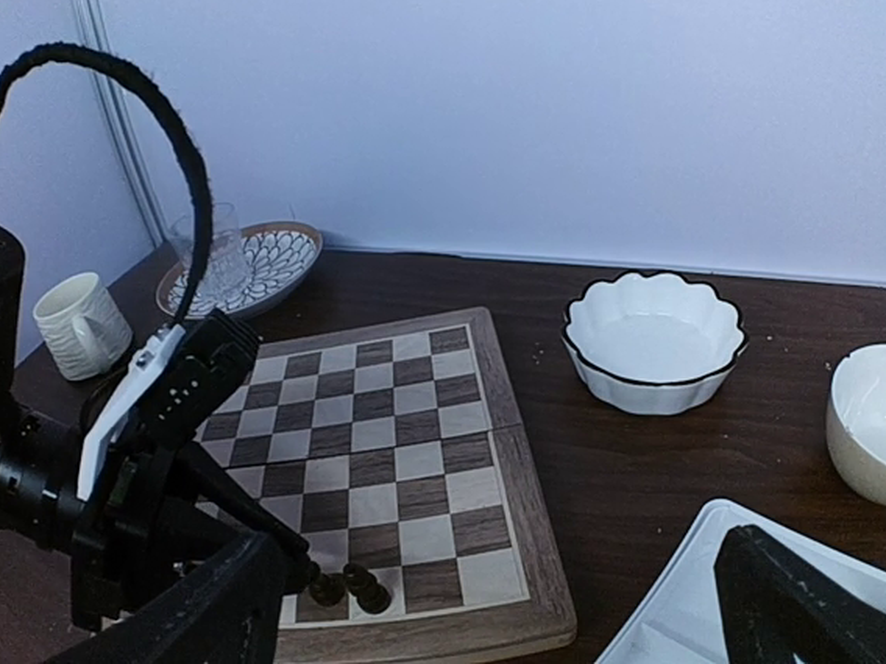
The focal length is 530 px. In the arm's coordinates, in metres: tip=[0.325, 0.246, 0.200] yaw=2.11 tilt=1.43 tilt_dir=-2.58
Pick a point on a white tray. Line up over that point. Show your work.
White tray: at (674, 625)
Where the gripper would land: below the image
Gap right in the image ≈ 0.064 m
Gap up in the image ≈ 0.044 m
Image right, in the arm's axes = (cos(yaw), sin(yaw)) = (cos(2.11), sin(2.11)) = (-0.513, 0.858)
Image up, in the arm's axes = (-sin(yaw), cos(yaw)) = (-0.858, -0.513)
Move = gap right · image right + gap up · image up = 0.064 · (-0.513, 0.858) + 0.044 · (-0.858, -0.513) = (-0.071, 0.032) m
Target = tip + move = (0.325, 0.246) + (-0.071, 0.032) = (0.254, 0.278) m
Length of the move = √((-0.071)² + 0.032²) = 0.078 m
Already lined up (within 0.02 m)? 0.078 ≥ 0.02, so no
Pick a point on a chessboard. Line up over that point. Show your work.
Chessboard: at (376, 437)
Where the gripper would land: below the image
Gap right in the image ≈ -0.103 m
Gap up in the image ≈ 0.186 m
Image right, in the arm's axes = (cos(yaw), sin(yaw)) = (cos(2.11), sin(2.11)) = (-0.513, 0.858)
Image up, in the arm's axes = (-sin(yaw), cos(yaw)) = (-0.858, -0.513)
Move = gap right · image right + gap up · image up = -0.103 · (-0.513, 0.858) + 0.186 · (-0.858, -0.513) = (-0.107, -0.184) m
Target = tip + move = (0.325, 0.246) + (-0.107, -0.184) = (0.218, 0.062) m
Length of the move = √((-0.107)² + (-0.184)²) = 0.213 m
Already lined up (within 0.02 m)? 0.213 ≥ 0.02, so no
